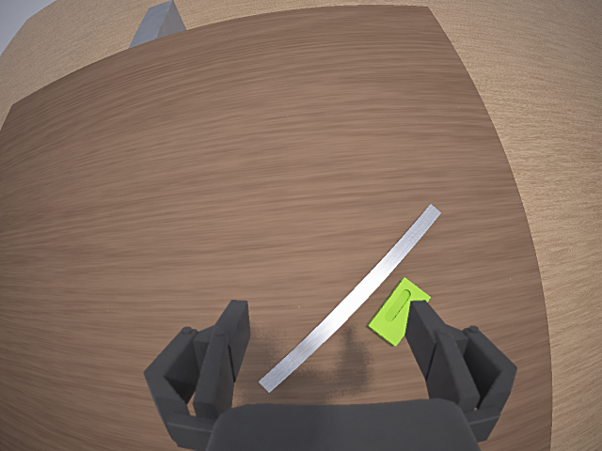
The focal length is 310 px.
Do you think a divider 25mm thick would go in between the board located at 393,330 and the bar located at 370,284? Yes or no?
No.
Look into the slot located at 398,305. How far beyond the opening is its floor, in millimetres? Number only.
6
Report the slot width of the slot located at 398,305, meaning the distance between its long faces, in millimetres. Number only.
11
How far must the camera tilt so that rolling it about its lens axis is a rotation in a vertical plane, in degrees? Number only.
70
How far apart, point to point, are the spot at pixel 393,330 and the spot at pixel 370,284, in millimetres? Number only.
56
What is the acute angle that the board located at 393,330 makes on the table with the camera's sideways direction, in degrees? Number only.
50
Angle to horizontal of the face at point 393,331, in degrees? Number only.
0
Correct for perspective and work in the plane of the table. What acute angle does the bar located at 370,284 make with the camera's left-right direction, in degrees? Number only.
44
